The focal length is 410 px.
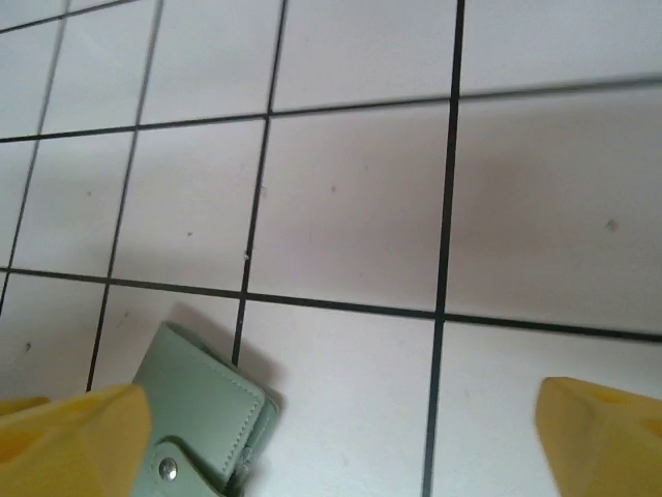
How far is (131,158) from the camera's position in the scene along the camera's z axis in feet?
0.85

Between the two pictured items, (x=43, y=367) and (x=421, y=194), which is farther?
(x=43, y=367)

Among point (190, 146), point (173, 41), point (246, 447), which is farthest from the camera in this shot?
point (173, 41)

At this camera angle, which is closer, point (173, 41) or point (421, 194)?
point (421, 194)

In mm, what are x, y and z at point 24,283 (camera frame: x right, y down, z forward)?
(-212, 21, 280)

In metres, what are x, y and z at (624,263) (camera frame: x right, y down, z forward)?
(0.111, 0.004, 0.153)

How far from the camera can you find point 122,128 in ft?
0.89

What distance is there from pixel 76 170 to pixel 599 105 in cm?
30.7

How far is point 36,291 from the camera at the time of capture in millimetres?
273

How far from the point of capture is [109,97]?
279 millimetres

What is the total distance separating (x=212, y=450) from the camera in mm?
184

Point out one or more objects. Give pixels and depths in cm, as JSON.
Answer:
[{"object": "holder", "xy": [202, 414], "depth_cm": 19.0}]

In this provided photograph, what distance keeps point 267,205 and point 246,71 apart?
0.277 ft

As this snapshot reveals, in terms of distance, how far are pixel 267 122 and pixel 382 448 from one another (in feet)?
0.57

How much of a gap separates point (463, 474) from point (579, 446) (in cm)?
9.7

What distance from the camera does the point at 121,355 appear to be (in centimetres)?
23.6

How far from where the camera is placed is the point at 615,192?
15.8 centimetres

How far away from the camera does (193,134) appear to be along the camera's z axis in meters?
0.24
